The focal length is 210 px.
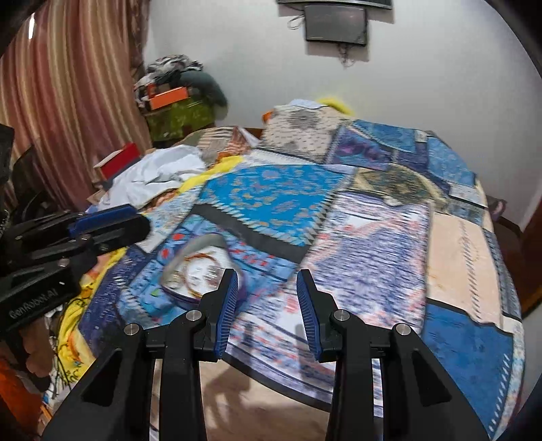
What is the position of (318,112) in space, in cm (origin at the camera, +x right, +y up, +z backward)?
(18.2, 37.7, -61.4)

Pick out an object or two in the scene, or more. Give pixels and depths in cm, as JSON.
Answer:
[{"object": "case", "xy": [200, 268], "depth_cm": 23.6}, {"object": "red box", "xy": [119, 159], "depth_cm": 93.7}]

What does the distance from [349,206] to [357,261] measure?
0.139m

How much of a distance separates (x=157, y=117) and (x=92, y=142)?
59.2 centimetres

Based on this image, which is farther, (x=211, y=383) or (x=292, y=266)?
(x=292, y=266)

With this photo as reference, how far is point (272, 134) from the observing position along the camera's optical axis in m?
0.624

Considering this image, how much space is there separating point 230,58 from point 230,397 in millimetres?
1842

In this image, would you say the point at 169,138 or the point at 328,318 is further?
the point at 169,138

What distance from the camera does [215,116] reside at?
1693 millimetres

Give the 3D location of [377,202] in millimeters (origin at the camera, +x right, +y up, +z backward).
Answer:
(188, 37, -312)

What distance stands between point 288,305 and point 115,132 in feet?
6.166

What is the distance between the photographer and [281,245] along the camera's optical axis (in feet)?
0.941

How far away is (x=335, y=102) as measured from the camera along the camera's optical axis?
1.209 meters

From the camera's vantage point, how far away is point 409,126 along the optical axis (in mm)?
1048

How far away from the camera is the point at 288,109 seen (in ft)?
2.029

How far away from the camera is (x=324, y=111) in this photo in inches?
24.98

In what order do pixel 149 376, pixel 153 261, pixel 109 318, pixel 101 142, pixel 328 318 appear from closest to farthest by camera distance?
1. pixel 149 376
2. pixel 328 318
3. pixel 109 318
4. pixel 153 261
5. pixel 101 142

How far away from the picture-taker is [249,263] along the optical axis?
270 millimetres
